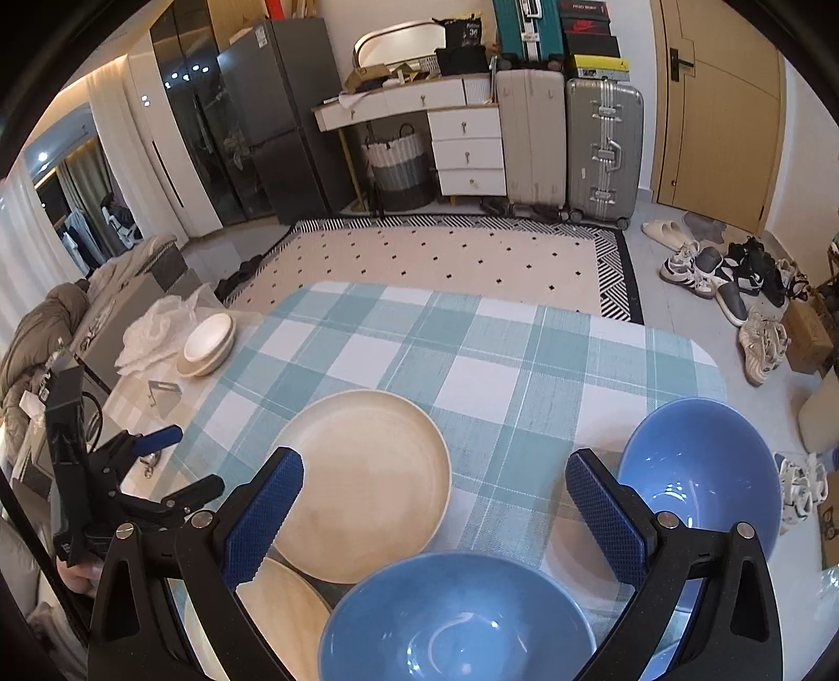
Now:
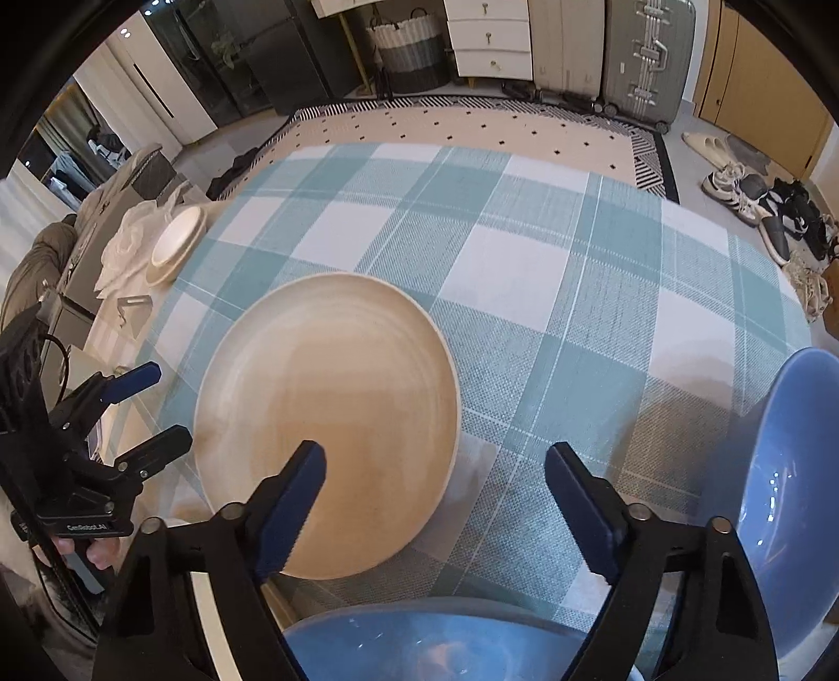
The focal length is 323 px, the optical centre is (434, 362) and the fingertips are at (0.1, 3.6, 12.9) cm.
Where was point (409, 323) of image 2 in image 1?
[416, 422]
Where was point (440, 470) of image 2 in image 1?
[436, 514]
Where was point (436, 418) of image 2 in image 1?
[434, 480]
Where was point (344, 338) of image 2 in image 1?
[372, 432]
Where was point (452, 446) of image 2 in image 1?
[445, 497]
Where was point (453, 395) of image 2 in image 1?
[446, 465]
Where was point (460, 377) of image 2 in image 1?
[450, 454]
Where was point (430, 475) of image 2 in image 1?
[433, 515]
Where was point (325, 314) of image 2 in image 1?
[359, 417]
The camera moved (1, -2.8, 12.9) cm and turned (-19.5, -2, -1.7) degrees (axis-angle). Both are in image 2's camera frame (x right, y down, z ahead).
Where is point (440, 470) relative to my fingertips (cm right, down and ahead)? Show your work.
Same point in image 1: (436, 514)
Lens distortion: too large to triangulate
Depth by eye: about 17.8 cm
Right of the camera: about 0.3 cm
Down from the camera: about 6.2 cm
Offset = (right, down, depth) - fingertips = (0.3, 6.2, 17.8) - (0.1, 3.6, 12.9) = (0.2, 2.6, 4.9) cm
If I closed now, would that point be between the fingertips? no
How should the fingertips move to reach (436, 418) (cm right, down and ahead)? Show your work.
Same point in image 1: (434, 480)
Lens distortion: too large to triangulate
Depth by eye: about 19.5 cm
Right of the camera = (x - centre x) * depth / focal length = (436 - 434) * 19.5 / 323 = 0.1 cm
Down from the camera = (y - centre y) * depth / focal length = (418 - 362) * 19.5 / 323 = 3.4 cm
Offset = (right, down, depth) - fingertips = (0.1, 3.4, 19.5) - (0.1, 3.6, 12.9) = (0.0, -0.2, 6.6) cm
If I closed now, would that point be between the fingertips? no
